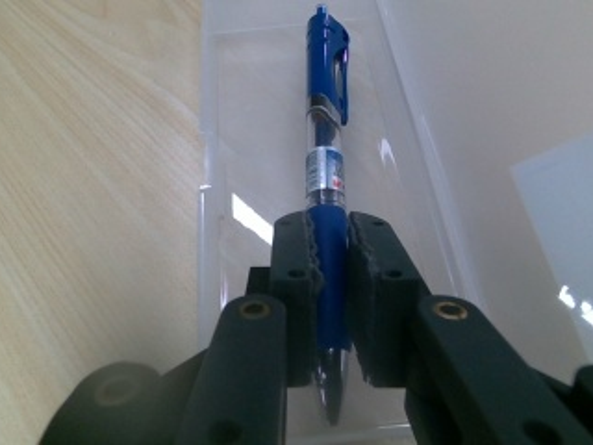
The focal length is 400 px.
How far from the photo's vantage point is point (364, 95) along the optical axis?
16.7 centimetres

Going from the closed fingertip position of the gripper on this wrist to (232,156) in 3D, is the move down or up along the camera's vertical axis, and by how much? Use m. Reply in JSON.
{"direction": "up", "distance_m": 0.032}

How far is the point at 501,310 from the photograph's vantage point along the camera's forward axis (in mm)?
125

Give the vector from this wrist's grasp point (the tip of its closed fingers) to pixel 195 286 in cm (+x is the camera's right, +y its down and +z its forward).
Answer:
(-4.1, 1.4, 1.9)

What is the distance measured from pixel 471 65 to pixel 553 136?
4.5 cm

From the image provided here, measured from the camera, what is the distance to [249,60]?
178 millimetres

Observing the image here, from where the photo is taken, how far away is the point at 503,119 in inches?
6.26

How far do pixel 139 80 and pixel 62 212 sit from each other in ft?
0.222

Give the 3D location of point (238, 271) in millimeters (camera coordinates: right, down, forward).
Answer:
(-19, 16, 133)

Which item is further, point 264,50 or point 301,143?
point 264,50

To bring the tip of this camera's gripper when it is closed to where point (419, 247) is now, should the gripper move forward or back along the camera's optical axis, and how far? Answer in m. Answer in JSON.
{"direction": "forward", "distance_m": 0.023}

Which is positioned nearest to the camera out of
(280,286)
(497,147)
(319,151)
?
(280,286)

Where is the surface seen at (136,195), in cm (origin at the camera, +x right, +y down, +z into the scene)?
(-5.9, -1.0, 14.8)

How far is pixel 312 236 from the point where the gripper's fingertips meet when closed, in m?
0.023

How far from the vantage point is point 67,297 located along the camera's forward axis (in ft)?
0.430

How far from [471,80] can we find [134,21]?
0.159m

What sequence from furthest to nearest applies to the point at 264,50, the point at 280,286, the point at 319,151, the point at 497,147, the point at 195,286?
the point at 264,50, the point at 497,147, the point at 195,286, the point at 319,151, the point at 280,286

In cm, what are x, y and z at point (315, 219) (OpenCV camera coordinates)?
(0.5, -0.1, 9.6)

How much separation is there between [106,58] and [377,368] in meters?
0.180

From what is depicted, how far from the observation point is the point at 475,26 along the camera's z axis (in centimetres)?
18.4

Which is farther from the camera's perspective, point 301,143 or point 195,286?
point 301,143

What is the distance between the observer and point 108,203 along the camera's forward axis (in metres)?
0.147

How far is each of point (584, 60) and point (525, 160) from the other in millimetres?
65

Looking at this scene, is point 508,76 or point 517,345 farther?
point 508,76

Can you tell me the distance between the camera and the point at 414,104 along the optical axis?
0.164 metres

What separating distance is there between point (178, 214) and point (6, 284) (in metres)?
0.061

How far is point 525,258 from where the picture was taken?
0.132 m
